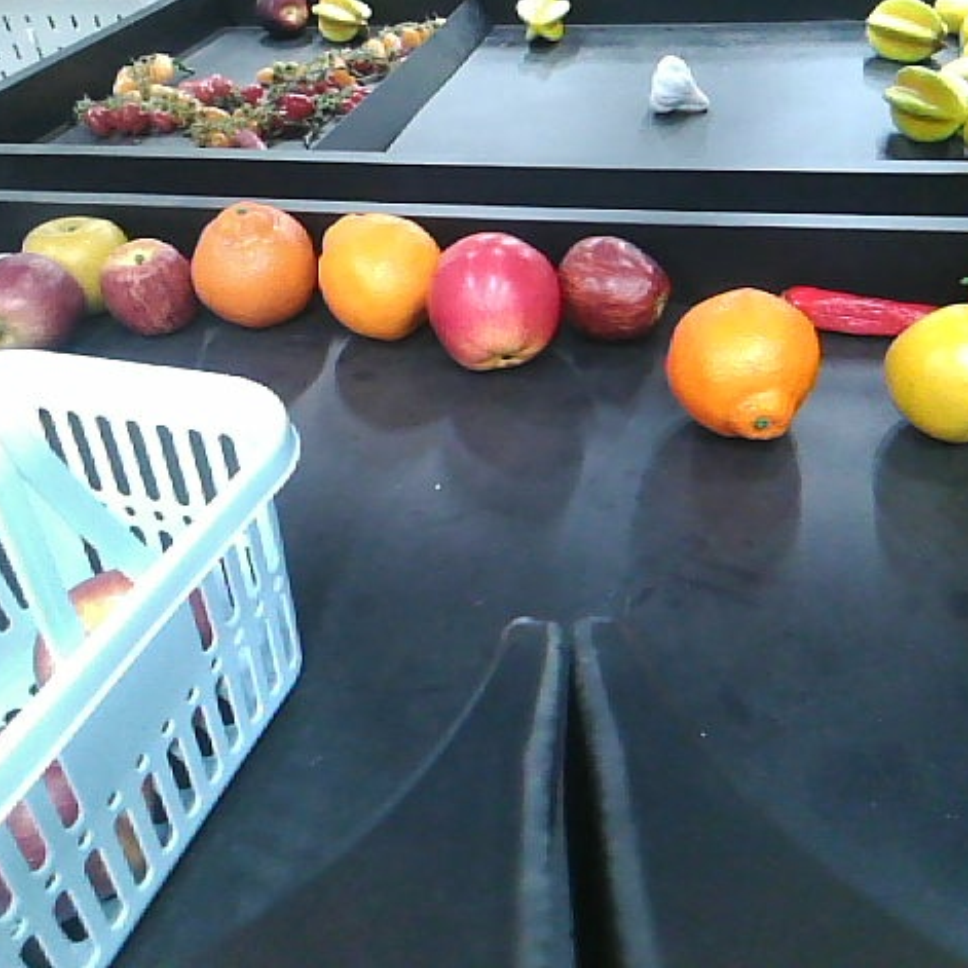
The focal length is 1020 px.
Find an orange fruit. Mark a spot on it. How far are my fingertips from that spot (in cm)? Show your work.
Where the fingertips would meet: at (574, 695), depth ≈ 12.0 cm
Orange fruit: at (745, 350), depth ≈ 59.6 cm
Forward = object depth - fingertip depth = 59.6 - 12.0 = 47.6 cm
Right of the fingertips ≈ 10.0 cm
Down from the fingertips ≈ -8.4 cm
Distance = √(forward² + right² + down²) = √(47.6² + 10.0² + (-8.4)²) = 49.4 cm
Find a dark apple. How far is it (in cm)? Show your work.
Location: (613, 284)
Opposite edges: (562, 288), (668, 288)
Size in the image = 668 - 562 = 106 px
Actual size ≈ 7.6 cm
Depth = focal length × actual size / size in the image = 1020 × 7.6 / 106 = 73.1 cm
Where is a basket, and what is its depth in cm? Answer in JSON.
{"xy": [64, 469], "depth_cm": 49.2}
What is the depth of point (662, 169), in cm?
83.9
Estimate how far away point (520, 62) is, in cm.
132.7
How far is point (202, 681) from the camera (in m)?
0.41
